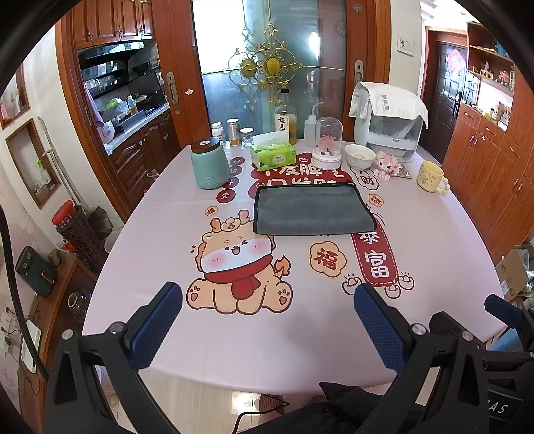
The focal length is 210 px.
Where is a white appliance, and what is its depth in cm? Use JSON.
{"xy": [389, 127], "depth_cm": 60.5}
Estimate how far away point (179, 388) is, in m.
0.760
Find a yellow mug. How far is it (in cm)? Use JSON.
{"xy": [431, 176], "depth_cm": 51.8}
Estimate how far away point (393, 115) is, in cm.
53.3
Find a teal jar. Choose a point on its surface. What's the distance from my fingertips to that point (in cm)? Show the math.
Where the fingertips would meet: at (265, 279), depth ≈ 13.1 cm
Teal jar: at (209, 164), depth ≈ 55.1 cm
Ahead = object depth − fingertip depth = 55.1 − 13.1 = 42.0 cm
Right of the fingertips ≈ -15.9 cm
Down from the fingertips ≈ -21.1 cm
Total distance = √(ahead² + right² + down²) = √(42.0² + (-15.9)² + (-21.1)²) = 49.6 cm
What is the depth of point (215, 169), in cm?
56.9
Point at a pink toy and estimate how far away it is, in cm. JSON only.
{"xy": [387, 164], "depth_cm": 58.1}
